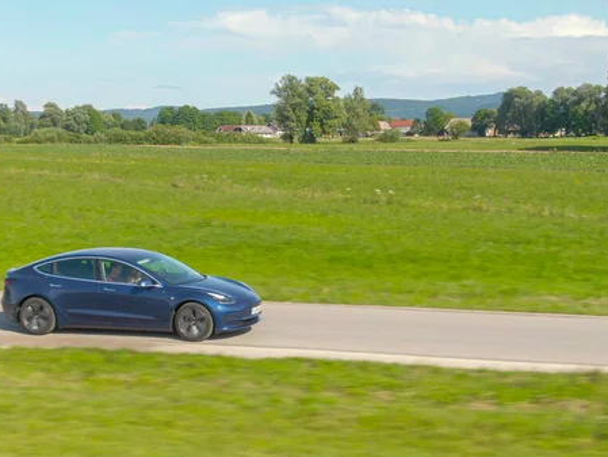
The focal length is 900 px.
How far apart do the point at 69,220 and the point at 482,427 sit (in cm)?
2348

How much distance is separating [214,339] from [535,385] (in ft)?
16.9

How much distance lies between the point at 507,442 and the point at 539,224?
2176cm

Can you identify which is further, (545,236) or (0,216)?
(0,216)

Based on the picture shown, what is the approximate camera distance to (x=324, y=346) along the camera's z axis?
42.0 feet

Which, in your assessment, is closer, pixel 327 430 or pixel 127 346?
pixel 327 430

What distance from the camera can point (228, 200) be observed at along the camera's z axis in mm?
38275

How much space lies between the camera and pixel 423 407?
915 centimetres

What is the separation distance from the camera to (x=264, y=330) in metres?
14.0

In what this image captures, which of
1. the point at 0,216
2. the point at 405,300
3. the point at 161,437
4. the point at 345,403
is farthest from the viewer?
the point at 0,216

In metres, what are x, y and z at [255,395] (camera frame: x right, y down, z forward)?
(-0.53, 1.81, 9.72)

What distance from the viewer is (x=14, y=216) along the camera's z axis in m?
30.7

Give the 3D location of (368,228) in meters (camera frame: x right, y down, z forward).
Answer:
(2.02, 0.00, 27.87)

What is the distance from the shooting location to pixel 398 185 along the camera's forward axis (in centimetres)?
5024

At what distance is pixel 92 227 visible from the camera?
91.6 ft

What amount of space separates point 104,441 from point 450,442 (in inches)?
115

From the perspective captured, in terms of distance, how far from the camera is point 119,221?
2906cm

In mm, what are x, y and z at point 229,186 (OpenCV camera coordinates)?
(-3976, -2240, 47728)

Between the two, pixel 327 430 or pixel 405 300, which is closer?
pixel 327 430

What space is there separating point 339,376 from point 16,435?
14.0 ft

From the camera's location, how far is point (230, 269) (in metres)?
20.9

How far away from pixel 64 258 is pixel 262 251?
9633 millimetres

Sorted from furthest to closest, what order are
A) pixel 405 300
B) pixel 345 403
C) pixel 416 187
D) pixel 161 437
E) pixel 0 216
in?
1. pixel 416 187
2. pixel 0 216
3. pixel 405 300
4. pixel 345 403
5. pixel 161 437
